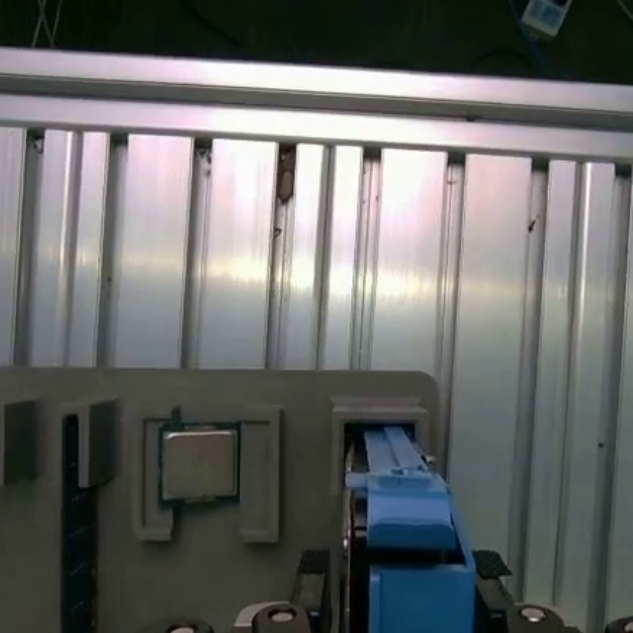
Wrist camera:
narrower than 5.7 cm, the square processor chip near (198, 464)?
Yes
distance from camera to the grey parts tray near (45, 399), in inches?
I'd estimate 10.3 in.
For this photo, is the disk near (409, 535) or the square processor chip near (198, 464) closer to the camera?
The disk, I think.
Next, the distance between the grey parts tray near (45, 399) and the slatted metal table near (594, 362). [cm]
Looks like 25.7 cm.
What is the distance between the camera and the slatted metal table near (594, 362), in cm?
Roughly 27.3 cm.
